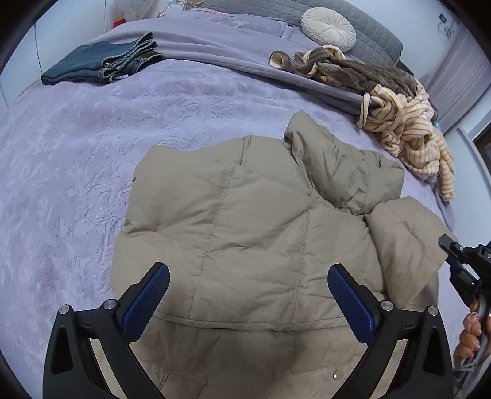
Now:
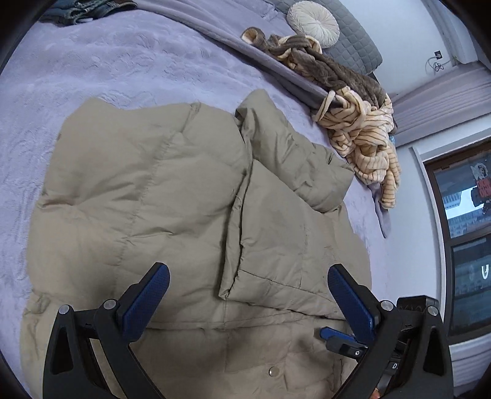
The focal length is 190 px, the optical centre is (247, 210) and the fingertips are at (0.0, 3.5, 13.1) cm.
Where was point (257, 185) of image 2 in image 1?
[314, 199]
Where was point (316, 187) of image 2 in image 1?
[370, 192]
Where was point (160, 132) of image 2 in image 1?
[222, 166]
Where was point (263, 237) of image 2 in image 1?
[325, 244]
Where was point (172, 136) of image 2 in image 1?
[233, 168]
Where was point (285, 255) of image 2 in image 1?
[347, 259]
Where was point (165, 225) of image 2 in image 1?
[238, 241]
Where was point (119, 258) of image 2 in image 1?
[200, 270]
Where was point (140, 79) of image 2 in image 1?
[192, 123]
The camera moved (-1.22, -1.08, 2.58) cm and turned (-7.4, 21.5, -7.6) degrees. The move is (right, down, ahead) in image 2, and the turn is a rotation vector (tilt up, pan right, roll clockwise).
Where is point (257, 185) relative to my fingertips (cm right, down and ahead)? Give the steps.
Same point in image 1: (314, 199)
Lens distortion: too large to triangulate
Depth by eye ~ 19.5 cm
Right of the camera = (x - centre x) * depth / focal length = (257 - 247) * 19.5 / 190 = 1.0 cm
Down from the camera = (y - centre y) * depth / focal length = (185 - 210) * 19.5 / 190 = -2.6 cm
From the fingertips = (right, down, depth) - fingertips = (1.0, -2.6, 19.5) - (0.0, 3.5, 13.1) = (1.0, -6.1, 6.4) cm
Between the fingers? no
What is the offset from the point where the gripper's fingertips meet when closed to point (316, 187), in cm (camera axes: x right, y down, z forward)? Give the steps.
Same point in image 1: (370, 192)
Lens distortion: too large to triangulate
Depth by eye ~ 27.4 cm
Right of the camera ~ 10.5 cm
Down from the camera ~ -3.4 cm
From the fingertips = (right, down, depth) - fingertips = (10.5, -3.4, 27.4) - (0.0, 3.5, 13.1) = (10.5, -6.9, 14.3) cm
Between the fingers? no
